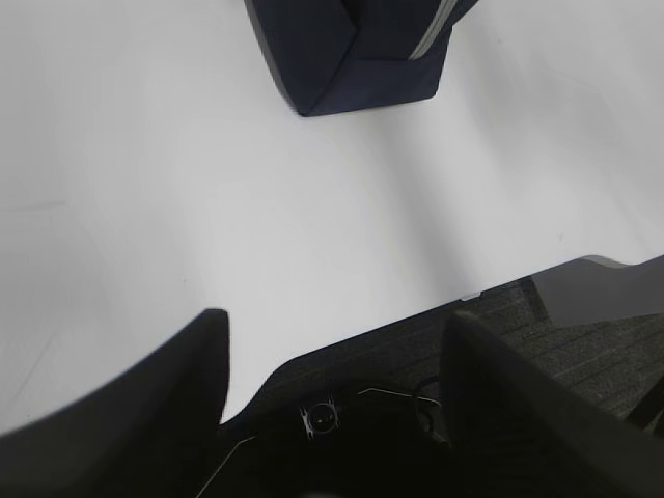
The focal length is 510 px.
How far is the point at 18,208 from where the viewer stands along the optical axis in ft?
1.211

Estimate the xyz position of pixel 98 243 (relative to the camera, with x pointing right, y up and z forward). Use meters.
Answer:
(-0.171, -0.008, 0.377)

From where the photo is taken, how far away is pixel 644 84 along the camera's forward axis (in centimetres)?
59.5

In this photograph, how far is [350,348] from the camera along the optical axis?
1131mm

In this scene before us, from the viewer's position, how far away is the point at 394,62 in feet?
1.298

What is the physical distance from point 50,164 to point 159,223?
3.54 inches

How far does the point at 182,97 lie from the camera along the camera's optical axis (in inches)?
17.05

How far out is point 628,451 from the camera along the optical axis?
0.224 ft

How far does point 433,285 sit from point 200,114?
24.6 centimetres

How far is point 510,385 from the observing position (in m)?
0.088

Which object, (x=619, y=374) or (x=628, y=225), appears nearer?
(x=628, y=225)

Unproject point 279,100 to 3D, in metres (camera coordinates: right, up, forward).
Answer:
(-0.047, 0.118, 0.459)

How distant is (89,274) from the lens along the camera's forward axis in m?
0.368

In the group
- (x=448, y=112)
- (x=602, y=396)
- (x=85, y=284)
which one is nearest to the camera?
(x=85, y=284)

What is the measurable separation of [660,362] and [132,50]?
4.799ft

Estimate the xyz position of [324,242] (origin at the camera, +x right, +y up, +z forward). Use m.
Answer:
(-0.006, -0.009, 0.426)

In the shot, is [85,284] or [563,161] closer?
[85,284]

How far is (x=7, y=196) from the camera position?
36.9 cm

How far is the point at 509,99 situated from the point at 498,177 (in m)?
0.097

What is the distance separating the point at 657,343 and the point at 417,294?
49.02 inches

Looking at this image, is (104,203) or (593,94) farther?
(593,94)

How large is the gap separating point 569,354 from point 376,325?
1.049m

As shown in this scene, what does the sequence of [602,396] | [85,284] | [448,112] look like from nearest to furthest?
[85,284] → [448,112] → [602,396]
